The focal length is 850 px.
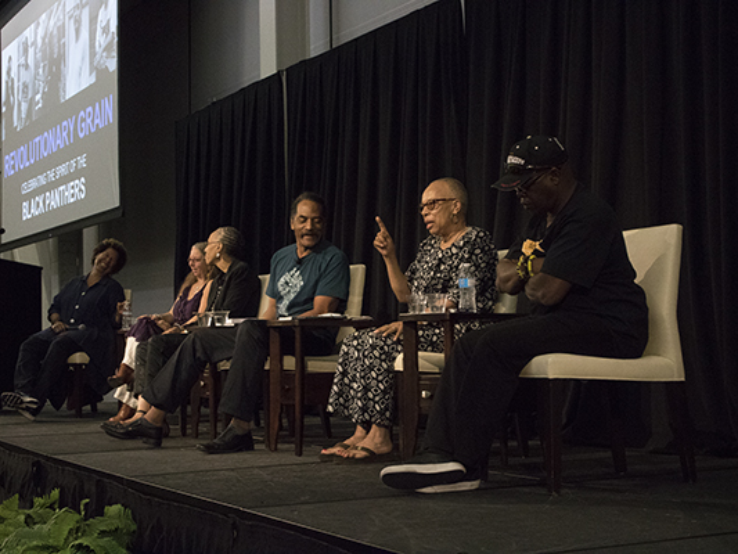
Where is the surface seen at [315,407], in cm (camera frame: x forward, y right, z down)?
(518, -33, 80)

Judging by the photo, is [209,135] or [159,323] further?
[209,135]

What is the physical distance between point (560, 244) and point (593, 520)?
0.78m

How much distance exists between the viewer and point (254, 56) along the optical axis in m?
6.32

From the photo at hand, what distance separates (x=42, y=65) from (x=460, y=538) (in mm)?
6844

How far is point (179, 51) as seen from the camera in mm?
7390

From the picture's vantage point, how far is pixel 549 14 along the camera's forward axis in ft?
11.9

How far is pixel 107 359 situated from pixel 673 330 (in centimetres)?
369

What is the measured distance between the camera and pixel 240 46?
6.50 m

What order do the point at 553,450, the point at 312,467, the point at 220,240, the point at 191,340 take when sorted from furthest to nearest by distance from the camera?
the point at 220,240
the point at 191,340
the point at 312,467
the point at 553,450

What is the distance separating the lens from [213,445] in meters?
3.13

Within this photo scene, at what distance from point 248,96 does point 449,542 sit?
4.78 m

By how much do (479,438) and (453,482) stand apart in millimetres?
132

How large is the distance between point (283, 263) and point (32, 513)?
5.15ft

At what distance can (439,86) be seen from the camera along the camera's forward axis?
14.2 ft

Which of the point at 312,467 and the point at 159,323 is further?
the point at 159,323

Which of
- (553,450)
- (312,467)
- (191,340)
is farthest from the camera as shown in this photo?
(191,340)

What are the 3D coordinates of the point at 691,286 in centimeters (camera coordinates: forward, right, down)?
(307, 117, 3)

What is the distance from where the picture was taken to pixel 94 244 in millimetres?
8019

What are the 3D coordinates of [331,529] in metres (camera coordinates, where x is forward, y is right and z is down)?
(1.66, -0.07, 0.50)

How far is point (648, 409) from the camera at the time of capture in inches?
128

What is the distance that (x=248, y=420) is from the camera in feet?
10.3
